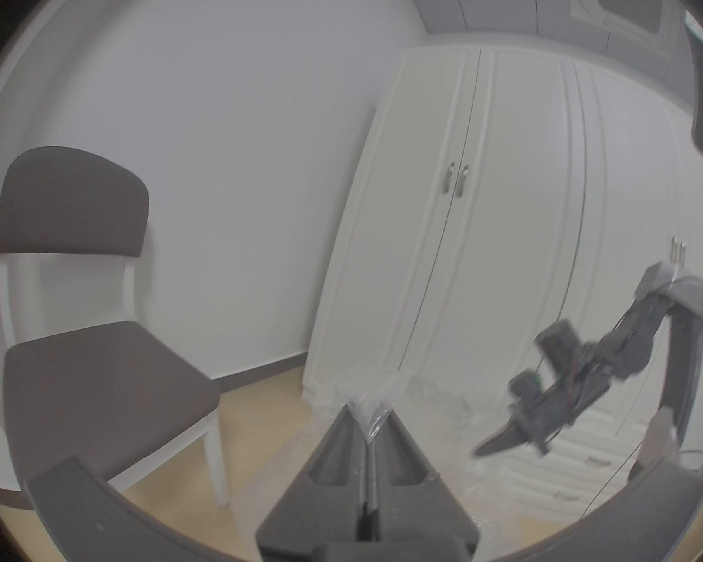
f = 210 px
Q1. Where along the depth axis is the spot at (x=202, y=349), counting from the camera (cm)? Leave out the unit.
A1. 70.7

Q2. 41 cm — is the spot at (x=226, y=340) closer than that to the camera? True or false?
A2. False

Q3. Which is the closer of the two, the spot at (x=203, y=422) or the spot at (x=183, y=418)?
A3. spot at (x=183, y=418)

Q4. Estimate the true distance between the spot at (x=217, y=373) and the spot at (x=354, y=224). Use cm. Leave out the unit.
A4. 83.9

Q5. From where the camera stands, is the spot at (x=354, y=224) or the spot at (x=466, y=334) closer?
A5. spot at (x=466, y=334)

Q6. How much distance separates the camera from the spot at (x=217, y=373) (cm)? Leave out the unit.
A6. 77.9

